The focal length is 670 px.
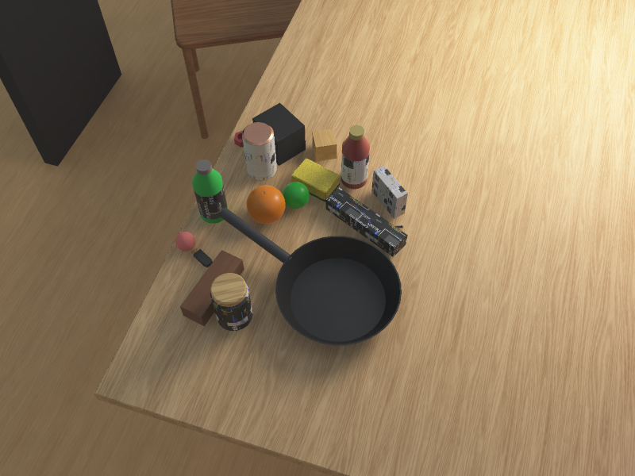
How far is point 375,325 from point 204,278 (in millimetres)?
343

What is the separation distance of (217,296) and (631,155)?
98.8cm

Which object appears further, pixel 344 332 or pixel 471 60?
pixel 471 60

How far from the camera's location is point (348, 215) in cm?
139.0

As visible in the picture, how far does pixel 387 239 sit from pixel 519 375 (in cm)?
36.0

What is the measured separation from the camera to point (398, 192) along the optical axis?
1375 mm

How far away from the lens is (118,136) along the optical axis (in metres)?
2.582

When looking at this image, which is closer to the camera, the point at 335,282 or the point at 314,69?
the point at 335,282

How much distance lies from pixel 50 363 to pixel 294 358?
1.133m

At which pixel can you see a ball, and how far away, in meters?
(295,195), 1.399 meters

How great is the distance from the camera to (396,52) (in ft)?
5.635

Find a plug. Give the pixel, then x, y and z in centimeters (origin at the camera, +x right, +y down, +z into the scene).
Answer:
(202, 257), at (-23.4, 3.9, 136.4)

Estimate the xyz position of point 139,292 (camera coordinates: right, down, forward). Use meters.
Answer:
(-0.582, 0.178, 2.199)

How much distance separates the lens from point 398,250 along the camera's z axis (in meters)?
1.369

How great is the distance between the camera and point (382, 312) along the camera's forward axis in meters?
1.298

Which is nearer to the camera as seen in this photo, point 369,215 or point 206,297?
point 206,297

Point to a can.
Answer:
(259, 151)

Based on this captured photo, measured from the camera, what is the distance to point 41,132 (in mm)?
2350

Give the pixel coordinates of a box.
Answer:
(366, 222)

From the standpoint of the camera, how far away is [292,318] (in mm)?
1275

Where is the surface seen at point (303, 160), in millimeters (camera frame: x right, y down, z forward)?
(-30, -170, 1475)
